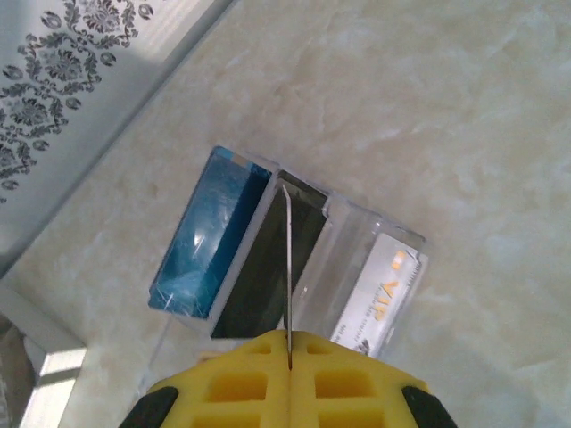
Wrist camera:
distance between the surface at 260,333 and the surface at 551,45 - 25.9 cm.
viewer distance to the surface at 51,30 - 30.1 cm.
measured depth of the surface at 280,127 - 29.9 cm.
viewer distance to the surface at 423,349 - 22.5 cm.
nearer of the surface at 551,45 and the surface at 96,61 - The surface at 551,45.
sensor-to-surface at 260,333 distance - 19.5 cm.
